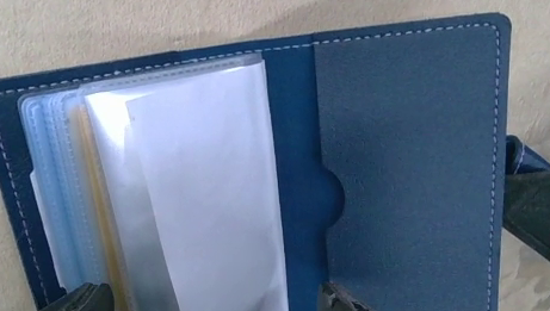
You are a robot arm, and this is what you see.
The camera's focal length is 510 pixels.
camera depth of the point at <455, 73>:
157 mm
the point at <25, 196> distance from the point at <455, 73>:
130 mm
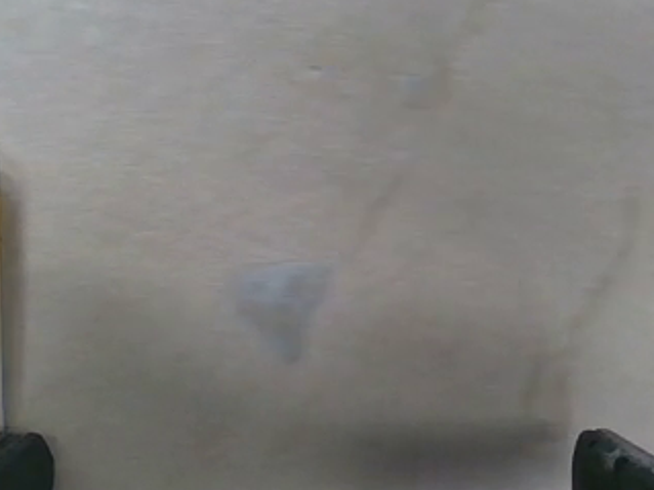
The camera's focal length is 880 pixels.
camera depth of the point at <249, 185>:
144 mm
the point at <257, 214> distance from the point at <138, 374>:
34 mm
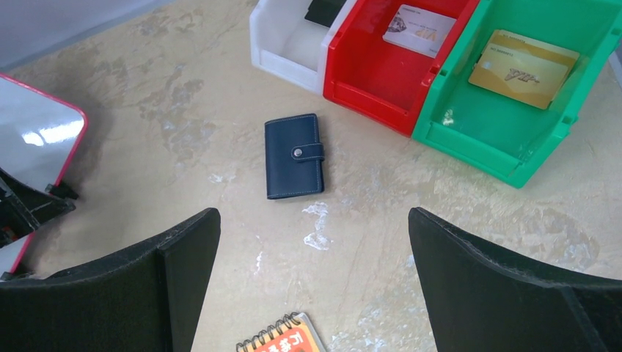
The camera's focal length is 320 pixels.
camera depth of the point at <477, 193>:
349 mm
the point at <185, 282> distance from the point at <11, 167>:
588 mm
